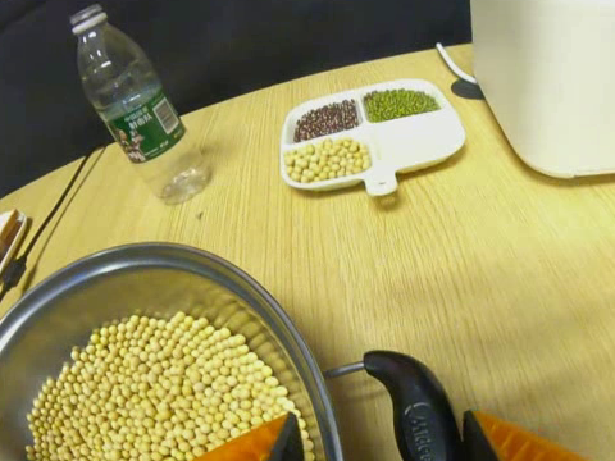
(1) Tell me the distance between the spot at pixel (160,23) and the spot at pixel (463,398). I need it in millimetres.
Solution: I'd say 590 millimetres.
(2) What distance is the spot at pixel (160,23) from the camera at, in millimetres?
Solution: 479 millimetres, roughly.
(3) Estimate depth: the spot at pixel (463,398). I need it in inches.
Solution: The spot at pixel (463,398) sits about 6.5 inches away.
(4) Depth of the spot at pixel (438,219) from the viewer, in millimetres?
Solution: 255 millimetres.
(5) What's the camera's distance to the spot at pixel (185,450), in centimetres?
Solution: 17.8 centimetres.
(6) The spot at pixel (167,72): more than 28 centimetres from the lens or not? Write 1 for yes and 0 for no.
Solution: 1
